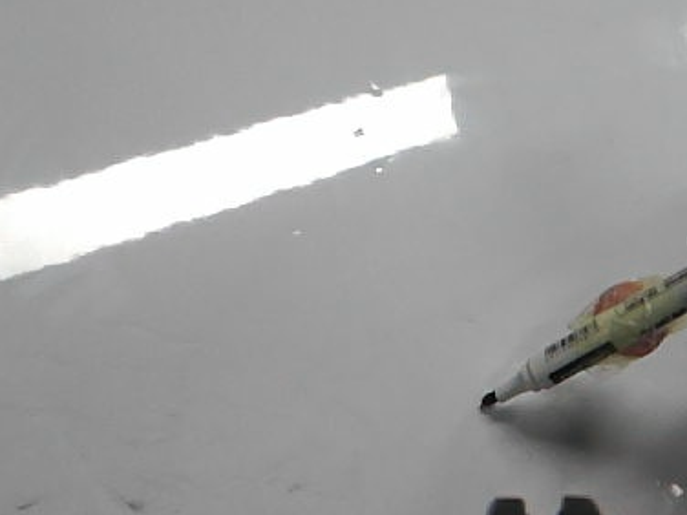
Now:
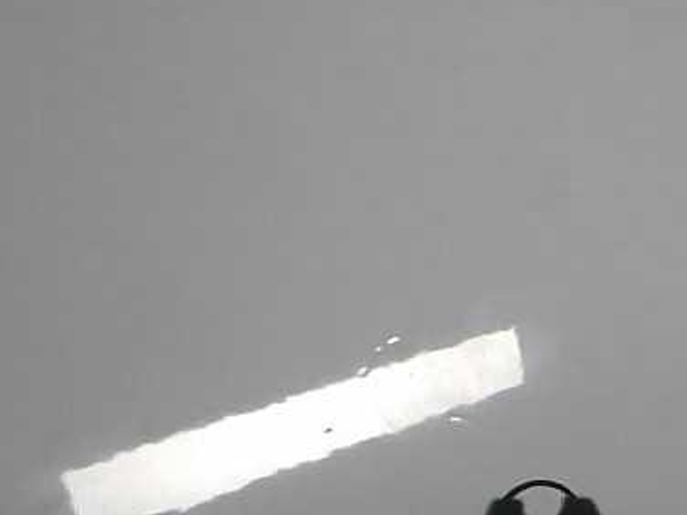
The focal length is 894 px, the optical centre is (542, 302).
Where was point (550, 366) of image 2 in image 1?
[524, 162]
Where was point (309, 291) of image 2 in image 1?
[264, 71]
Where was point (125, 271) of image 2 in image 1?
[51, 40]
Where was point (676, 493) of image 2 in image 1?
hidden
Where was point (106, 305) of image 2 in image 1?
[35, 82]
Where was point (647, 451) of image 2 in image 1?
[619, 254]
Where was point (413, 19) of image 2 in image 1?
out of view
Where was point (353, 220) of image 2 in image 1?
out of view
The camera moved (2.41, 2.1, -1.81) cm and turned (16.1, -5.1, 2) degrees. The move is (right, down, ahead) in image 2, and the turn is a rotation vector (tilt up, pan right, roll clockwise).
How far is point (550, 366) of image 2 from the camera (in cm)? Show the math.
Match in image 1: (524, 162)
Lens distortion: small
Without the rotation = (524, 162) rotated by (-16.1, 5.1, -2) degrees = (604, 414)
Parallax in x = 604 - 550 = 54 px
Pixels from centre = 604 - 542 = 62 px
Depth = (focal length * move right - pixels from centre * move ahead) / parallax = (894 * 2.41 - 62 * (-1.81)) / 54 = (2154.54 - (-112.22)) / 54 = 2266.76 / 54 = 42.0 cm
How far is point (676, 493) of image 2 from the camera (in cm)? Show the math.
Match in image 1: hidden, so can't triangulate
Depth by eye ≈ 39.9 cm
